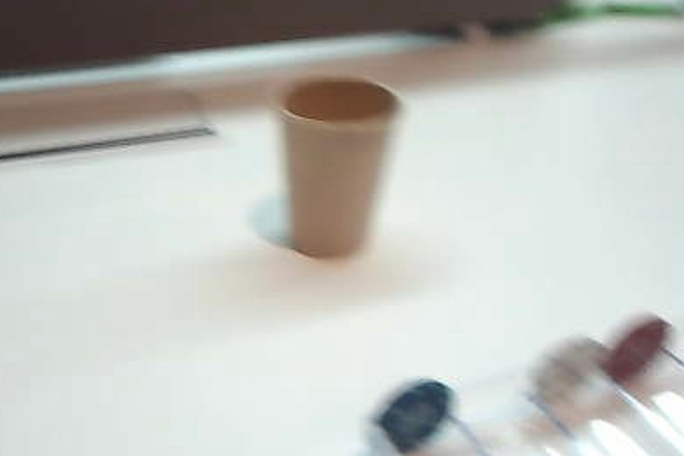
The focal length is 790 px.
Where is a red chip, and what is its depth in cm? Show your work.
Location: (636, 350)
Opposite edges: (611, 376), (665, 321)
Size in the image = √((665 − 611)² + (376 − 321)²) = 77 px
Real size ≈ 3.6 cm
Depth = focal length × real size ÷ size in the image = 790 × 3.6 ÷ 77 = 36.9 cm
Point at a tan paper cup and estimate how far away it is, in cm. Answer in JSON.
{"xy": [337, 147], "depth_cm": 42.1}
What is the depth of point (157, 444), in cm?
34.8
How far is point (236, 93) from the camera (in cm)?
69.3
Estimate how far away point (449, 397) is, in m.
0.34
